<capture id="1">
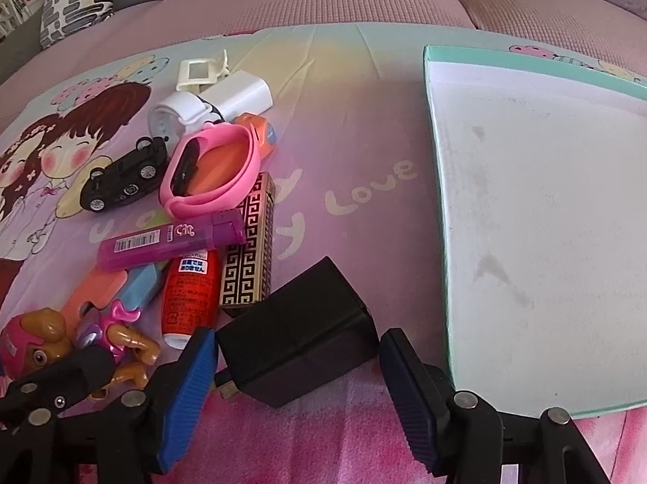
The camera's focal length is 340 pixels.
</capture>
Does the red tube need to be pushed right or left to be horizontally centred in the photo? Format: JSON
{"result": "right"}

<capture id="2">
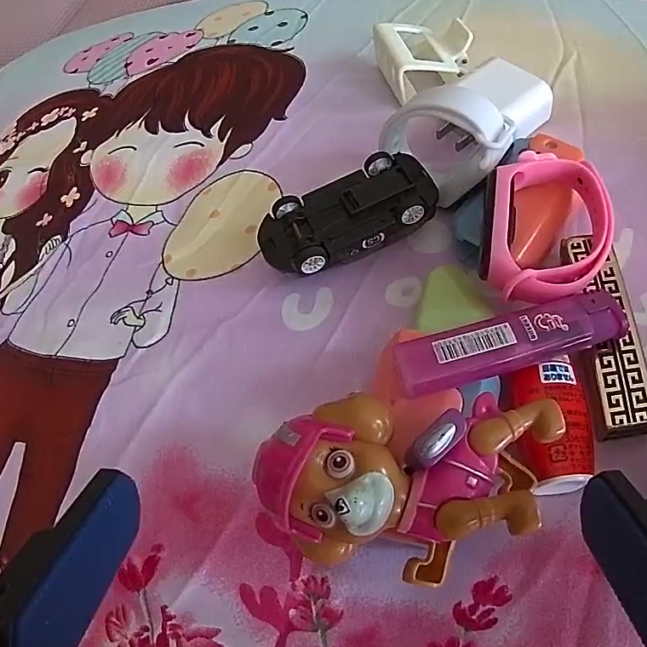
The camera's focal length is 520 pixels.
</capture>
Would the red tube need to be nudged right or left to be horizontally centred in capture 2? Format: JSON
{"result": "left"}

